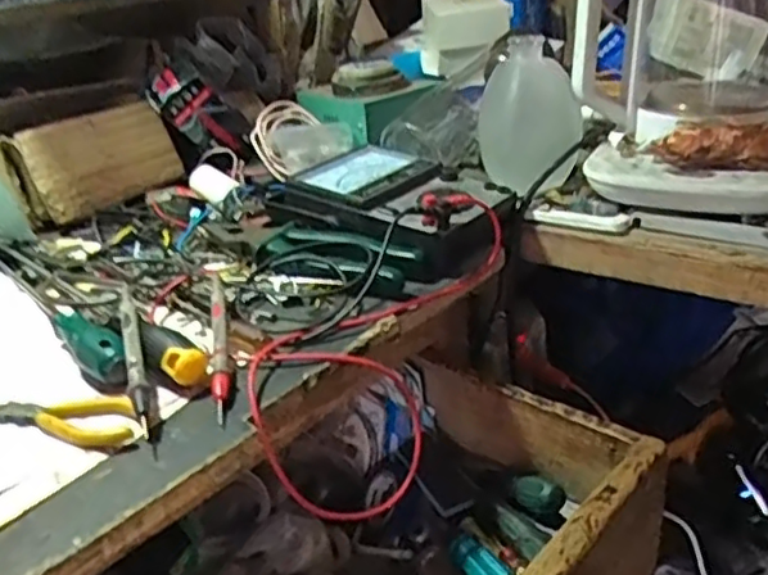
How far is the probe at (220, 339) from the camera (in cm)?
50.6
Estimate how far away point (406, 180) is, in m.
0.626
